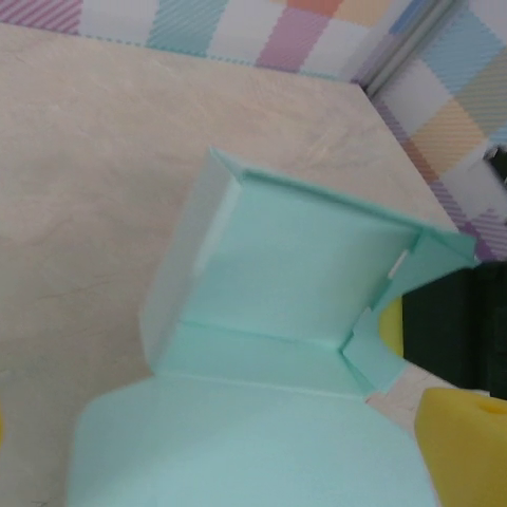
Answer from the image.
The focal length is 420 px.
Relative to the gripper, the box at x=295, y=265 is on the right.
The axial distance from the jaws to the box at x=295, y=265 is 14 centimetres.
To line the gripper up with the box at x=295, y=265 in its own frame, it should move 5 centimetres to the right and 4 centimetres down.
